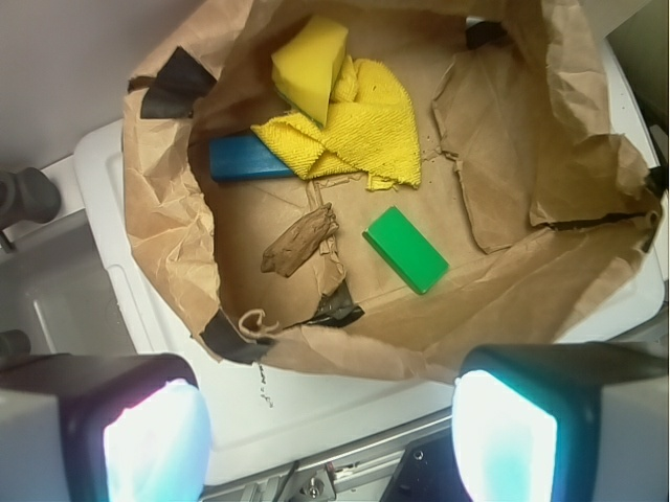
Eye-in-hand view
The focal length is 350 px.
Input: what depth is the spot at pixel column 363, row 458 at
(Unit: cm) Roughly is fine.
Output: 26 cm.
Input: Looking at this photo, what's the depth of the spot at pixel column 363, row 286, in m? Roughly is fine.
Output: 0.26 m.
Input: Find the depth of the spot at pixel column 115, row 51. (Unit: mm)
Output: 197 mm.
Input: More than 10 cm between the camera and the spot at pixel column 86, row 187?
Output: Yep.
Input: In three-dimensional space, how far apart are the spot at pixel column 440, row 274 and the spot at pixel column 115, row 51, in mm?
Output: 256 mm.
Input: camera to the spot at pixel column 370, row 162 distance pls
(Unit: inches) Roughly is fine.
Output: 10 in.
